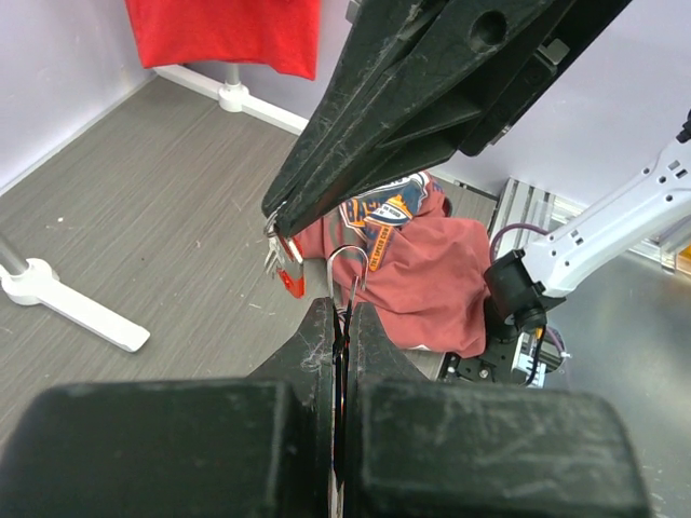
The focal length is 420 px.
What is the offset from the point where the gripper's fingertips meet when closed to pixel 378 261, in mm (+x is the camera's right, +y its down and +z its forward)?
(47, -16, 441)

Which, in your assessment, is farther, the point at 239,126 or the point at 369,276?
the point at 239,126

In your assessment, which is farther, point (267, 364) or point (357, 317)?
point (357, 317)

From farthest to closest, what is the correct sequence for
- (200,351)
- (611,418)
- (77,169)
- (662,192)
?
(77,169)
(200,351)
(662,192)
(611,418)

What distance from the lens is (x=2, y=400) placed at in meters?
0.486

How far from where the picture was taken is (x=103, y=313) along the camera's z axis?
0.534m

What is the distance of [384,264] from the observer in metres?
0.589

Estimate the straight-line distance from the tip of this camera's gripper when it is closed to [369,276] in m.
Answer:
0.434

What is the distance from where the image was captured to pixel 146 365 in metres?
0.527

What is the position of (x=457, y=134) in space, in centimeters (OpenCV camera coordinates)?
(4.1, -4.6, 15.5)

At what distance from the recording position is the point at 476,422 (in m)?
0.033

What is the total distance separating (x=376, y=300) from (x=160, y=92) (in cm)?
60.1

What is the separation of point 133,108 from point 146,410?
0.886 metres

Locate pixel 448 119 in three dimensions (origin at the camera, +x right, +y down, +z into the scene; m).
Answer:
(0.033, -0.046, 0.136)

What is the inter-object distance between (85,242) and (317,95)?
47.9 centimetres

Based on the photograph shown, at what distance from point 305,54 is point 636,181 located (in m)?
0.525

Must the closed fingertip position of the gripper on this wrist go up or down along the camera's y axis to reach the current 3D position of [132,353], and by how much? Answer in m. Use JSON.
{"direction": "down", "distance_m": 0.101}

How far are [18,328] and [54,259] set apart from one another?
0.349 ft

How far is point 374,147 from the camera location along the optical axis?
0.392ft

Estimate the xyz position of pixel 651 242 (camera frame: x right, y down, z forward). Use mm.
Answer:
(542, -33, 741)

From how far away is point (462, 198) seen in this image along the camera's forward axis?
0.753m

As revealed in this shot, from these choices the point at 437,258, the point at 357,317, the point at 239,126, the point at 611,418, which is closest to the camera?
the point at 611,418

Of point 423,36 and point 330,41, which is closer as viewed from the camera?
point 423,36

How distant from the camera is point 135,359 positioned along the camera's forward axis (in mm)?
529

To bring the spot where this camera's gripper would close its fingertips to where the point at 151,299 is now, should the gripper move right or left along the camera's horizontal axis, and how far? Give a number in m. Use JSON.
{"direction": "left", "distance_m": 0.264}

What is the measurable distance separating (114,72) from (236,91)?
0.731 ft

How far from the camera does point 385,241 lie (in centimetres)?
58.4
